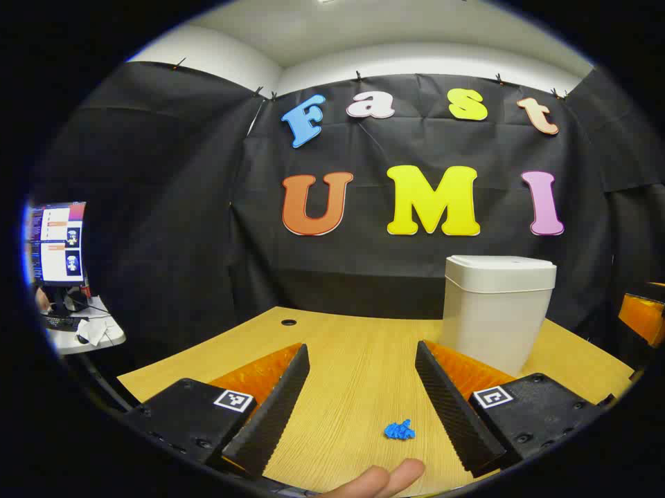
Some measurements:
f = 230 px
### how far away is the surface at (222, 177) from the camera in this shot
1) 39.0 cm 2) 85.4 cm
2

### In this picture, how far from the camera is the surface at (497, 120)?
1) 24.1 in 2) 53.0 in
1

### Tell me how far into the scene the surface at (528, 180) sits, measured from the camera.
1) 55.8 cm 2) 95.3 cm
1

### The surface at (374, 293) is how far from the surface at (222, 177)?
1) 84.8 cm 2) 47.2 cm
1

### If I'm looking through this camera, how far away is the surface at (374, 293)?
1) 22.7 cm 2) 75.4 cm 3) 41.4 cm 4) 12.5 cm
2

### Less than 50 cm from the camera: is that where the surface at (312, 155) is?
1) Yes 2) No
2

